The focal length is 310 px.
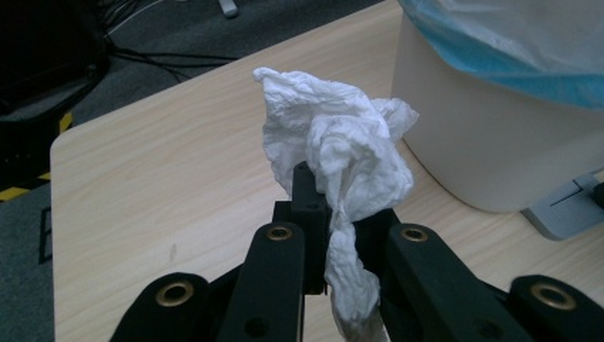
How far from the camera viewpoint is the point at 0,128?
1.116 m

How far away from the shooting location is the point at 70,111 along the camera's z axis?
4.229ft

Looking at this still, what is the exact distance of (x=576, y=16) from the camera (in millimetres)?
124

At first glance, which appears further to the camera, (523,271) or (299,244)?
(523,271)

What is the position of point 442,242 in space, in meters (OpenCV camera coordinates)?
(0.032, 0.016, 0.070)

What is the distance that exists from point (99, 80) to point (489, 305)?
5.464 feet

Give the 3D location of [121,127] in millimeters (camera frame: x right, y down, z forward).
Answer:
(-222, -54, 379)

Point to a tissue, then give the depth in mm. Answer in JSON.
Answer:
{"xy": [342, 153], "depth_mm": 87}

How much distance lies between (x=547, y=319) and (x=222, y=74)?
0.416 metres

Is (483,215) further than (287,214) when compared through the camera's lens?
Yes

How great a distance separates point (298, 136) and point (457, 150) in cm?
17.6

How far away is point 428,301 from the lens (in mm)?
55

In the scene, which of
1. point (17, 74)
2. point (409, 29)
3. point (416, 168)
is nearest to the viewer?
point (409, 29)

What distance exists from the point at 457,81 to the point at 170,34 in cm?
160.9

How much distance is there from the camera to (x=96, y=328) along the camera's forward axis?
258 millimetres

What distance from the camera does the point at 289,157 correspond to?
0.118 m

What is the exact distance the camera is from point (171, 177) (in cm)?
33.1

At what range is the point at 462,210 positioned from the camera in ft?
0.912
